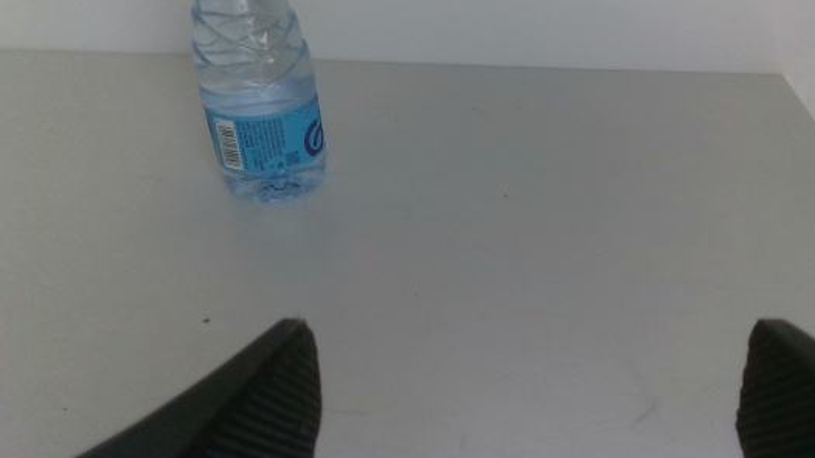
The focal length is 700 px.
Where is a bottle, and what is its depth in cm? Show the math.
Location: (250, 45)
Endpoints: (196, 67), (306, 45)
Apparent size = √((306 - 196)² + (67 - 45)²) = 112 px
Real size ≈ 6.2 cm
Distance = focal length · real size / apparent size = 700 · 6.2 / 112 = 38.8 cm
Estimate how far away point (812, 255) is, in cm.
39.0
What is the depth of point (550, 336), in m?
0.332
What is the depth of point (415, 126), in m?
0.530
